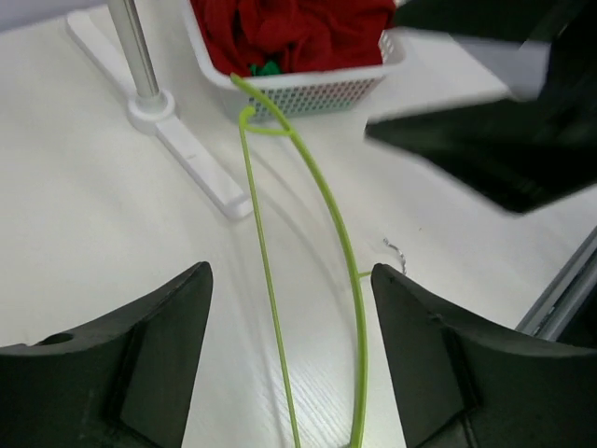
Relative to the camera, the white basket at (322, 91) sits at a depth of 0.443 meters.
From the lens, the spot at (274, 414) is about 0.340 meters away.
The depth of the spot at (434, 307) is 0.097 meters.
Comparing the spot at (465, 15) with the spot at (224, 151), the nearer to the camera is the spot at (465, 15).
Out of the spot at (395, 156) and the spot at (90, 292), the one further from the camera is the spot at (395, 156).
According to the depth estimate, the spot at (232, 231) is 0.413 meters from the camera.
